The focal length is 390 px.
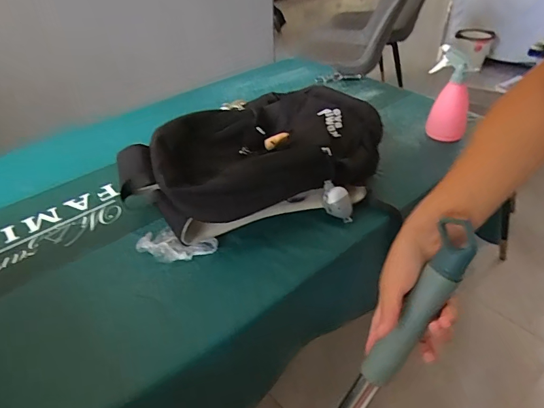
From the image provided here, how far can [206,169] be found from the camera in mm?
741

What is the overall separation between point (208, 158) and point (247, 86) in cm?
58.1

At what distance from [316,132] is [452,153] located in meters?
0.357

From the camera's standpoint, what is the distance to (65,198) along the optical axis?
80.6 centimetres

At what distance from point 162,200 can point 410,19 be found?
2477mm

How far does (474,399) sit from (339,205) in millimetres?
927

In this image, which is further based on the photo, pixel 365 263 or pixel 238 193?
pixel 365 263

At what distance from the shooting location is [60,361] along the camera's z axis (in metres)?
0.538

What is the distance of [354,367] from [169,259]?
0.798 m

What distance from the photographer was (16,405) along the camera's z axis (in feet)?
1.622

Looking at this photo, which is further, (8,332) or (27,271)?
(27,271)

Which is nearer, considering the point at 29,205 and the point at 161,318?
the point at 161,318

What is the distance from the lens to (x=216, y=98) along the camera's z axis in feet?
3.995

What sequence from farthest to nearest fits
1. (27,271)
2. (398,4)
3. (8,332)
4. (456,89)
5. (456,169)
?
(398,4), (456,89), (27,271), (8,332), (456,169)

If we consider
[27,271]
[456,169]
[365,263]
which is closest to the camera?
[456,169]

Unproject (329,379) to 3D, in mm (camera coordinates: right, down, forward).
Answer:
(173, 526, 1180)

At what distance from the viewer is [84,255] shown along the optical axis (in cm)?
68.6

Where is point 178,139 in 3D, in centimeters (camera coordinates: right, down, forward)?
(-17.2, -11.8, 71.1)

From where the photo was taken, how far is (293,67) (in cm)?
136.3

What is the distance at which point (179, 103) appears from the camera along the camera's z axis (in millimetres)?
1164

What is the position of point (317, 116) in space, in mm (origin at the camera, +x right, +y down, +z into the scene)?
(93, -180, 809)

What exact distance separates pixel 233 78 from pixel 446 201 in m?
0.981

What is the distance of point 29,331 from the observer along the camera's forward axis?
0.572 m
